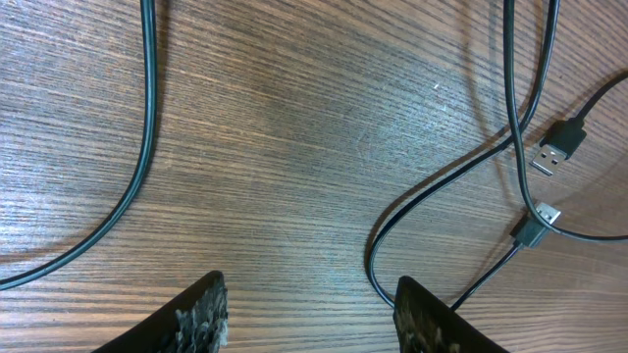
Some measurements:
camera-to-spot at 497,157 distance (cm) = 16.9
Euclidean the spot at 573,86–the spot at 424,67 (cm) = 9.8
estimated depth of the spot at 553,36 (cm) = 14.3
